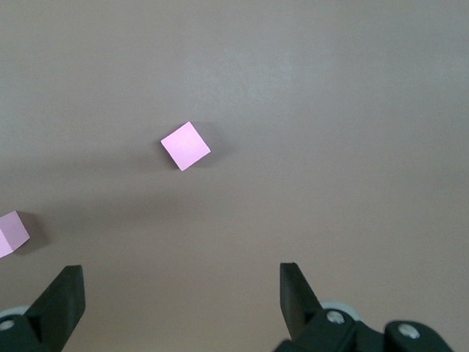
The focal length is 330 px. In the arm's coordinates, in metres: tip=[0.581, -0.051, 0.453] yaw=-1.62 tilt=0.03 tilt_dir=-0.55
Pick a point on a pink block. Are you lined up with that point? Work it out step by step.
Pink block: at (187, 147)
Spot straight below the gripper: (192, 162)
Offset right in the image ≈ -0.008 m
Offset up in the image ≈ 0.025 m
Image right, in the arm's axes = (cos(yaw), sin(yaw)) = (cos(-1.62), sin(-1.62)) = (-0.049, -0.999)
Image up, in the arm's axes = (-sin(yaw), cos(yaw)) = (0.999, -0.049)
Move = offset right · image right + offset up · image up = -0.008 · (-0.049, -0.999) + 0.025 · (0.999, -0.049) = (0.025, 0.007) m
Target = tip + move = (0.581, -0.051) + (0.025, 0.007) = (0.606, -0.044) m
Distance to move = √(0.025² + 0.007²) = 0.026 m
Lined up (within 0.02 m)? 0.026 ≥ 0.02, so no
